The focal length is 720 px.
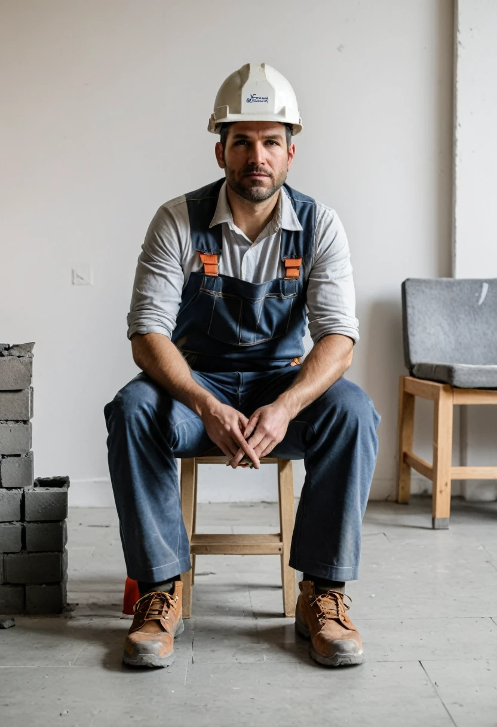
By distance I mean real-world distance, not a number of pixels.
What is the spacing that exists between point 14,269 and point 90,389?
611 mm

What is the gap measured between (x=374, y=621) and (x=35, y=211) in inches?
86.3

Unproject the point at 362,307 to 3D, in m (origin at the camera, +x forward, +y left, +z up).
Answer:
(3.23, -0.51, 0.25)

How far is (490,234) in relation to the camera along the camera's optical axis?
125 inches

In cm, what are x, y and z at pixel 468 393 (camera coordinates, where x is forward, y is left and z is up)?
(276, -84, -12)

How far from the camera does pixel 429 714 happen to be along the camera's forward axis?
1354mm

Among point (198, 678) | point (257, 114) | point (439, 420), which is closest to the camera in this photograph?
point (198, 678)

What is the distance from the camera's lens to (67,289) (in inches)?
123

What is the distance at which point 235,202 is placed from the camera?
1.98m

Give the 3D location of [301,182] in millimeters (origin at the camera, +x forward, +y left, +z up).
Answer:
(3176, -235, 796)

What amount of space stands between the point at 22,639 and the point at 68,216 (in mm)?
1910

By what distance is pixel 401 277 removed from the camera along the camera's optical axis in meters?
3.23

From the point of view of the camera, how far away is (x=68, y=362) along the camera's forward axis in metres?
3.14

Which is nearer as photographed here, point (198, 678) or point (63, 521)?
point (198, 678)

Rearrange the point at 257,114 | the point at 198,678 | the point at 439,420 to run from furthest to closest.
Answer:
the point at 439,420 > the point at 257,114 > the point at 198,678

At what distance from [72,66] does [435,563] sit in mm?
2445

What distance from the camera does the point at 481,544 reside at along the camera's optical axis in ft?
8.30

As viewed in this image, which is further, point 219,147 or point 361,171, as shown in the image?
point 361,171

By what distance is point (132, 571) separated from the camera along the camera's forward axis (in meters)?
1.69

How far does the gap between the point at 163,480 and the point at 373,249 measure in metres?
1.87

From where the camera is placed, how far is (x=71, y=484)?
316 cm

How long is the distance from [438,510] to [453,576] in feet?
1.89

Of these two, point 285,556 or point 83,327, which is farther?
point 83,327
